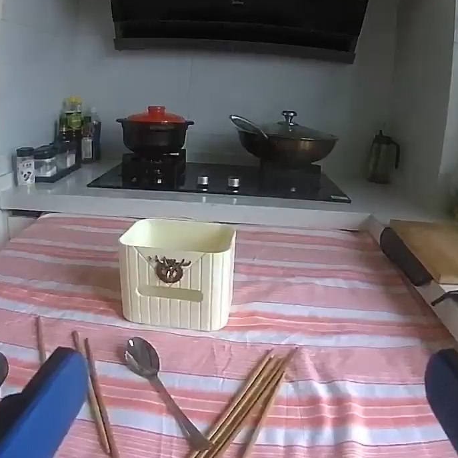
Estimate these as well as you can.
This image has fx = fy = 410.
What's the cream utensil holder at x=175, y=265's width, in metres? 0.159 meters
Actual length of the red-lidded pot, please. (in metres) 0.225 meters
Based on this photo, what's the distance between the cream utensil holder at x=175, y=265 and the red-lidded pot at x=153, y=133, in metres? 0.759 meters
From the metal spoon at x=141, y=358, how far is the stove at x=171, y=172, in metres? 0.827 meters
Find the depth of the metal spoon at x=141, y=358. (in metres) 0.484 meters
